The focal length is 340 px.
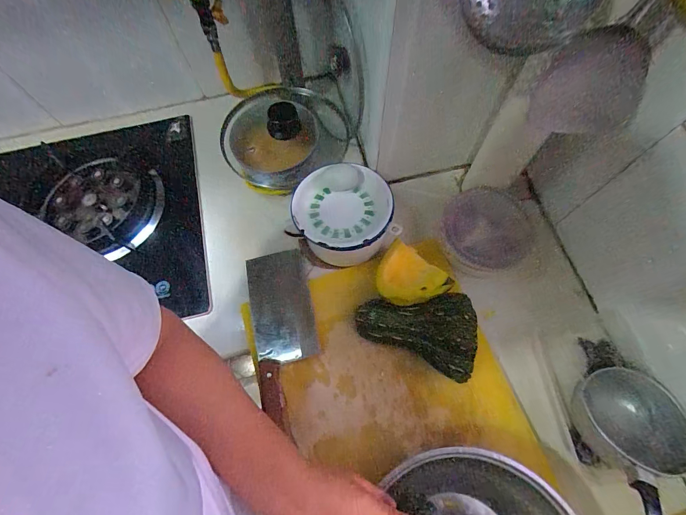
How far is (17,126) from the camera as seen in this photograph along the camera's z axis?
0.684m

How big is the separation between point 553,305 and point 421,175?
311 mm

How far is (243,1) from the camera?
0.420m

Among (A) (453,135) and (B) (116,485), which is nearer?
(B) (116,485)

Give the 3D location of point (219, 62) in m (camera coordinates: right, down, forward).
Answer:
(-0.224, -0.354, 0.614)

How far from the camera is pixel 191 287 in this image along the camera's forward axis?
0.678 meters

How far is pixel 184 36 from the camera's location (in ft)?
1.943

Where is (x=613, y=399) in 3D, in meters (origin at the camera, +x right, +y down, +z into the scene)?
(0.362, 0.190, 0.453)

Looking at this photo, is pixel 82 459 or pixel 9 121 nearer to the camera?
pixel 82 459

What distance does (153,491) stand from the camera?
0.616 feet

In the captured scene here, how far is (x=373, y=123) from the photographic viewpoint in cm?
58.3

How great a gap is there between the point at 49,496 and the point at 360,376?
0.379 metres

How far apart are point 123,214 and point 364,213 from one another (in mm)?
447

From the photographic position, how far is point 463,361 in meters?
0.449

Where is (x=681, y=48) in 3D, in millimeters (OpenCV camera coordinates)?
(359, -221, 358)

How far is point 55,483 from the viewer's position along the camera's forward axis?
161mm

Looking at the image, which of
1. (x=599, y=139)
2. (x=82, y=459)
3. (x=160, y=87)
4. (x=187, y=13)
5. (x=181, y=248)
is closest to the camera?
(x=82, y=459)

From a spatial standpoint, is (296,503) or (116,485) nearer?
(116,485)

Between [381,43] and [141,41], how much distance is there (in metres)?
0.534

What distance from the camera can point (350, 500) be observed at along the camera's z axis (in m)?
0.303

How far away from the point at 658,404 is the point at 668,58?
1.338ft

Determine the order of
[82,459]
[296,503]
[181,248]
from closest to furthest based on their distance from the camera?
[82,459] < [296,503] < [181,248]

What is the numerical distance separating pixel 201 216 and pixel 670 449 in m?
0.771
